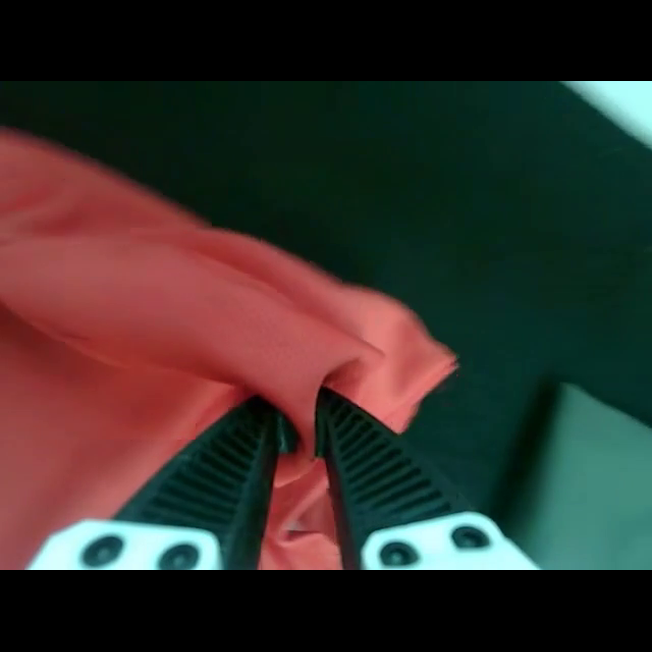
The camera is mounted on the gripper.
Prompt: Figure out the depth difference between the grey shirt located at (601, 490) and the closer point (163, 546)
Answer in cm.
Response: About 15.1 cm

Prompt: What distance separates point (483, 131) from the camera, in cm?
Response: About 23.1 cm

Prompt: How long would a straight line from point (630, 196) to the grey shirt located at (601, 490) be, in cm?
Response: About 15.2 cm

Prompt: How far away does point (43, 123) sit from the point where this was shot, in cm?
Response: About 18.9 cm

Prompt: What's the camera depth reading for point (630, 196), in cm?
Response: About 24.5 cm

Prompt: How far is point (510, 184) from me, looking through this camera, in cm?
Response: About 23.1 cm

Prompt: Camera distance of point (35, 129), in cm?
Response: About 18.8 cm

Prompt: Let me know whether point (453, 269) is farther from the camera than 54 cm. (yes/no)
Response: No

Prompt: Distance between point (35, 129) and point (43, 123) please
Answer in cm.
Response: About 0.4 cm

